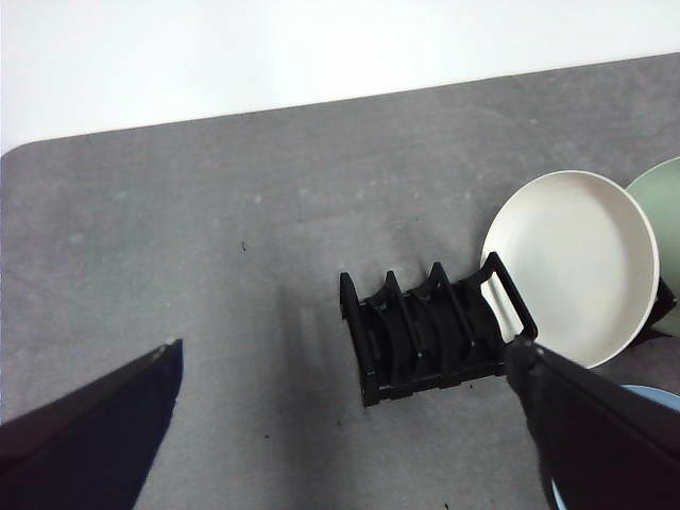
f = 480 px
Input: What is the depth value of the surface at (658, 417) in m? Answer in JSON.
Output: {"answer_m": 0.09}
Input: How much is the distance from the surface at (346, 430) to the surface at (61, 149) in m? Answer in JSON.
Output: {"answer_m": 0.62}
Input: I'd like to know the distance between the surface at (584, 311) and the surface at (7, 203). Measure in m. Answer in JSON.
Output: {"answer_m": 0.76}
Input: If I'm looking through this camera, how far away is the surface at (7, 203) in m? Answer in JSON.
Output: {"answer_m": 0.69}
